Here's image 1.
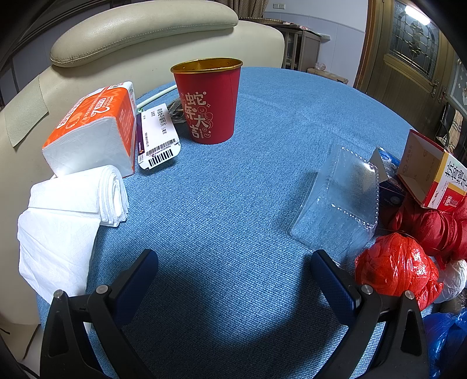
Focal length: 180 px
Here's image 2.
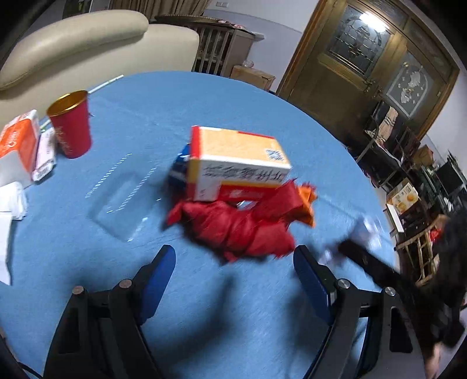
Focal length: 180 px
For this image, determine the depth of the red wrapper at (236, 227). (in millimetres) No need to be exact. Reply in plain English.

152 mm.

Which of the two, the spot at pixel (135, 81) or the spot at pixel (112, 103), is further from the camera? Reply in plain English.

The spot at pixel (135, 81) is farther.

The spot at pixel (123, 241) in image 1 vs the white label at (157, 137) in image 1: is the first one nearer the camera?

Yes.

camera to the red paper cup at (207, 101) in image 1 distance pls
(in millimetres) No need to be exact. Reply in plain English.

It's roughly 133 mm from the lens.

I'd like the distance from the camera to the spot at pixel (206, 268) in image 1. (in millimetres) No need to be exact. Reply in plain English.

Around 105 mm.

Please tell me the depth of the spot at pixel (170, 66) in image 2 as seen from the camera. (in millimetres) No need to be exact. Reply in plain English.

It's about 562 mm away.

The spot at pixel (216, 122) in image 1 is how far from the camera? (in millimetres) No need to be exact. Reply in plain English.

It's roughly 154 mm from the lens.

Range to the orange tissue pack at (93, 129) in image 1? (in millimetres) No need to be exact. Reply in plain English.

Its depth is about 99 mm.

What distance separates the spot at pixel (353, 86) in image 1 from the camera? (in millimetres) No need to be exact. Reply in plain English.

Maybe 1546 mm.

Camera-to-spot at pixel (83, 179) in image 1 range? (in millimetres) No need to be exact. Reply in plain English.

I'd estimate 100 mm.

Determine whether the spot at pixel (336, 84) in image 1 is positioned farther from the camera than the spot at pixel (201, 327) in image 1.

Yes.

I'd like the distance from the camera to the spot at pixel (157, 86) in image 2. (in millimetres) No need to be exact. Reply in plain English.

Estimated at 371 mm.

